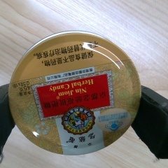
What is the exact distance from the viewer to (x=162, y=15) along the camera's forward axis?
0.559ft

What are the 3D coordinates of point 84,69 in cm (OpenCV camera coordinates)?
(0.0, -0.7, 7.6)

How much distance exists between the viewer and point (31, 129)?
0.08m

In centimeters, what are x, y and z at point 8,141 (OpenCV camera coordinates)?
(-9.4, 7.3, 17.9)

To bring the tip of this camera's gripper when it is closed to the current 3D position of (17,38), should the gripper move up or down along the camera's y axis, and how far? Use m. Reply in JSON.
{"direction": "up", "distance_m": 0.055}

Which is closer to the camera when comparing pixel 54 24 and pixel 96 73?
pixel 96 73

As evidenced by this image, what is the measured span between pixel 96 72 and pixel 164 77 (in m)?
0.14

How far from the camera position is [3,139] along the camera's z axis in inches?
2.82

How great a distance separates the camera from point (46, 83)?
7.5cm

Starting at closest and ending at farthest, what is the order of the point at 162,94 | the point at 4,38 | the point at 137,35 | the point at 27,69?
the point at 27,69 → the point at 4,38 → the point at 137,35 → the point at 162,94

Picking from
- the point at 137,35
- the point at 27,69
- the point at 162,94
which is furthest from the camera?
the point at 162,94

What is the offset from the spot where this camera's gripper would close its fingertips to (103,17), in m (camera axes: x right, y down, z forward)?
(0.030, -0.075, 0.049)

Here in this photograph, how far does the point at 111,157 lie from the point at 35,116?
0.16m

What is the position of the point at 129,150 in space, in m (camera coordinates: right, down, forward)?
(0.057, 0.086, 0.207)

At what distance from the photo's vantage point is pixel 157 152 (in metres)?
0.08

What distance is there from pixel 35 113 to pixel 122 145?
0.518 ft

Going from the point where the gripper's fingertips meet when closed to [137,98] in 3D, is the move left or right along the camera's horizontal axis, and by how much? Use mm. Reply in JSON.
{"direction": "right", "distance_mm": 38}

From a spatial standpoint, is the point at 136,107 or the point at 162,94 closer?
the point at 136,107

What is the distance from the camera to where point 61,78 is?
2.96 inches

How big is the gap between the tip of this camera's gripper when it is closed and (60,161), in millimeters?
128

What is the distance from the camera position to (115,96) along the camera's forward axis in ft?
0.27

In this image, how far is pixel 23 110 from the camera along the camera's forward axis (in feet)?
0.26

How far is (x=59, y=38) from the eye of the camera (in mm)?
70

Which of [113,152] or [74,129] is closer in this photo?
[74,129]

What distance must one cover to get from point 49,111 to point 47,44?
35mm

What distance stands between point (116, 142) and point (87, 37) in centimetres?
16.5

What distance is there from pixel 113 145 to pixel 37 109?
0.15 meters
